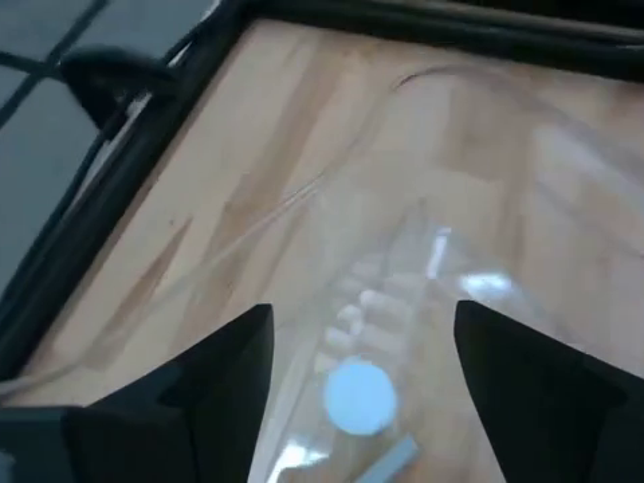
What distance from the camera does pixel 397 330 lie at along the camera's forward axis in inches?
9.24

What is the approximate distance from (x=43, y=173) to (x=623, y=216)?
1592 millimetres

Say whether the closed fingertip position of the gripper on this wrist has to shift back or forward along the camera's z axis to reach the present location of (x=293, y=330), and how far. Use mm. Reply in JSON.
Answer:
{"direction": "forward", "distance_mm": 131}

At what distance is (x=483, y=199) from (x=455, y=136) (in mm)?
51

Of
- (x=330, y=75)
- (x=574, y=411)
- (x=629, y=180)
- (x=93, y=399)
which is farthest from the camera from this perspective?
(x=330, y=75)

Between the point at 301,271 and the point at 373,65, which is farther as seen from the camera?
the point at 373,65

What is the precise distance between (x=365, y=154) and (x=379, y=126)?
0.026 meters

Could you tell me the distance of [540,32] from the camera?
312 millimetres

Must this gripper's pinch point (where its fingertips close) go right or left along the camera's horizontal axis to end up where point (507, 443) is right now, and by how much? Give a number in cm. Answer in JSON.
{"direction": "right", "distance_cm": 2.5}

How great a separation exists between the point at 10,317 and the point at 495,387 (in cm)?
26.8

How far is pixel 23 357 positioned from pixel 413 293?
8.94 inches

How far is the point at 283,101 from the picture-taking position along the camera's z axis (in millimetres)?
322

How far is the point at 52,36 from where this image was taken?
1.730m

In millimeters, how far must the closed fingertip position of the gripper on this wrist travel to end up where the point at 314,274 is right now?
146

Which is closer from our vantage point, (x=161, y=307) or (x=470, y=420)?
(x=470, y=420)

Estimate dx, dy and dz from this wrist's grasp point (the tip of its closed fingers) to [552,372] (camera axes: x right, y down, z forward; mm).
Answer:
(26, 0, -43)

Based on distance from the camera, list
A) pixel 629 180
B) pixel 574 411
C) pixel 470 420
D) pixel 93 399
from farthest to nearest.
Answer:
pixel 629 180 → pixel 93 399 → pixel 470 420 → pixel 574 411

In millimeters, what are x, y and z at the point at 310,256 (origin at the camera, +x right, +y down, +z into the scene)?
(-7, 9, 260)

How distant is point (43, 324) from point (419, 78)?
11.67 inches

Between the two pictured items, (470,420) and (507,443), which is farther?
(470,420)

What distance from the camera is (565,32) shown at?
0.310 meters

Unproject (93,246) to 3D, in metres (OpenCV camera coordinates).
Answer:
(-0.145, 0.003, 0.274)

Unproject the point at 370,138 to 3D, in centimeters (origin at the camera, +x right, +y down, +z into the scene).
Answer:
(3.3, -7.0, 29.7)

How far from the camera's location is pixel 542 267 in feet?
0.794

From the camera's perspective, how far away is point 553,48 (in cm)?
30.5

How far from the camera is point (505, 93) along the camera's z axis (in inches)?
11.93

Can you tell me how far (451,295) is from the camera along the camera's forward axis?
24.0 cm
